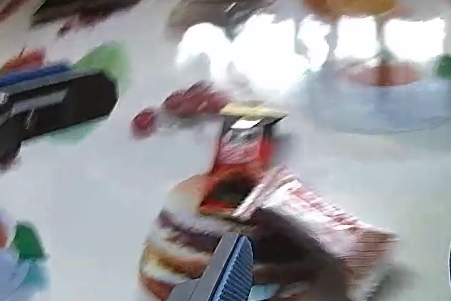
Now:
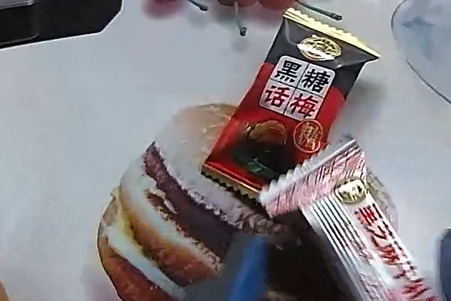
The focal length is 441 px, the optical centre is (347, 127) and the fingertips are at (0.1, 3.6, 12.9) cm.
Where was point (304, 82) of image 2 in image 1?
[245, 139]
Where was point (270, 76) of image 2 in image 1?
[223, 145]
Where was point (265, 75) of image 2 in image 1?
[220, 146]
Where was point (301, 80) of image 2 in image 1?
[243, 139]
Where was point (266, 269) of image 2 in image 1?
[252, 253]
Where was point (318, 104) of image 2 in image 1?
[257, 148]
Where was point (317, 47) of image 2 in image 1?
[248, 120]
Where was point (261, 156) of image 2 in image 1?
[232, 190]
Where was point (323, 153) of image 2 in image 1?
[267, 175]
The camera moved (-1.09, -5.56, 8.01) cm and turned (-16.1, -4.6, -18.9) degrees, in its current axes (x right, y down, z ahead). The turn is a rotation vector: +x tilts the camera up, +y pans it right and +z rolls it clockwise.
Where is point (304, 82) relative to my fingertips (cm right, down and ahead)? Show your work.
Same point in image 1: (245, 139)
Lens distortion: small
Without the rotation = (245, 139) rotated by (16.1, 4.6, 18.9) degrees = (300, -14)
Shift in y = -14 - 82 = -96 px
Pixels from centre = -14 - 127 = -141 px
Depth = (focal length × move down - pixels from centre × move ahead) / shift = (441 × (-5.56) - (-141) × 8.01) / (-96) = (-2451.96 - (-1129.41)) / (-96) = -1322.55 / (-96) = 13.8 cm
Right of the camera = (x - centre x) × depth / focal length = (304 - 347) × 13.8 / 441 = -1.3 cm
Down from the camera = (y - centre y) × depth / focal length = (82 - 127) × 13.8 / 441 = -1.4 cm
Offset = (right, down, depth) - fingertips = (-1.3, -1.4, 13.8) - (0.1, 3.6, 12.9) = (-1.4, -5.0, 0.9) cm
Between the fingers? no
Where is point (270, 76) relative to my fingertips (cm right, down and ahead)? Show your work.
Same point in image 1: (223, 145)
Lens distortion: small
Without the rotation = (223, 145) rotated by (16.1, 4.6, 18.9) degrees = (277, -15)
Shift in y = -15 - 76 = -91 px
Pixels from centre = -15 - 127 = -142 px
Depth = (focal length × move down - pixels from centre × move ahead) / shift = (441 × (-5.56) - (-142) × 8.01) / (-91) = (-2451.96 - (-1137.42)) / (-91) = -1314.54 / (-91) = 14.4 cm
Right of the camera = (x - centre x) × depth / focal length = (270 - 347) × 14.4 / 441 = -2.5 cm
Down from the camera = (y - centre y) × depth / focal length = (76 - 127) × 14.4 / 441 = -1.7 cm
Offset = (right, down, depth) - fingertips = (-2.5, -1.7, 14.4) - (0.1, 3.6, 12.9) = (-2.6, -5.3, 1.5) cm
Between the fingers? no
